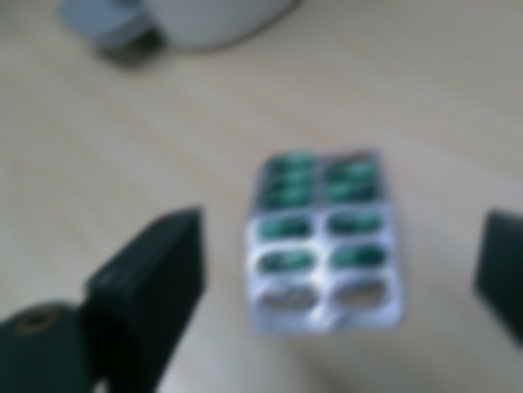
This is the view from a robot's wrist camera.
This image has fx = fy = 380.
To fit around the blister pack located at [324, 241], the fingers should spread 5.7 cm.
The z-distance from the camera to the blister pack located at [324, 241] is 14.4 cm.
